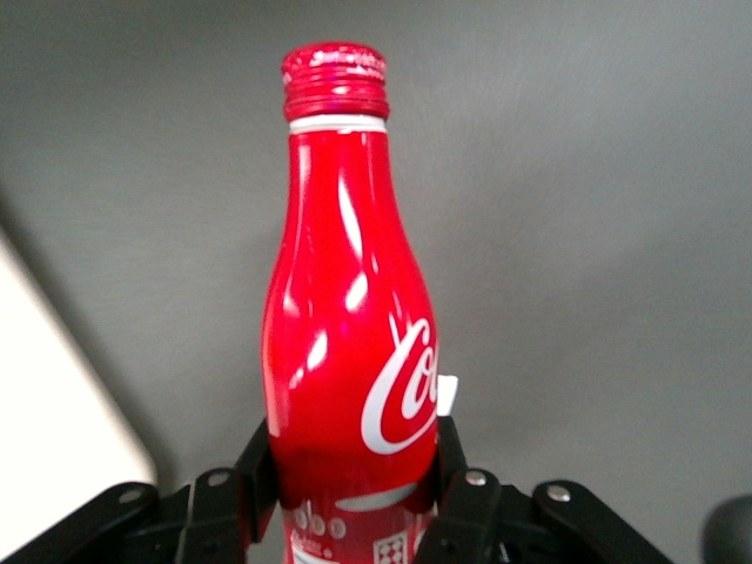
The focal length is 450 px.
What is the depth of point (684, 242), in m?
0.263
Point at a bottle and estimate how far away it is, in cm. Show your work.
Position in the image: (348, 331)
Endpoints: (266, 303), (429, 303)
Apparent size = 429 − 266 = 163 px
Real size ≈ 4.4 cm
Distance from the camera = focal length × real size ÷ apparent size = 450 × 4.4 ÷ 163 = 12.1 cm
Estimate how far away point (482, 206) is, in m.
0.255
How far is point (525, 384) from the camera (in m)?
0.267
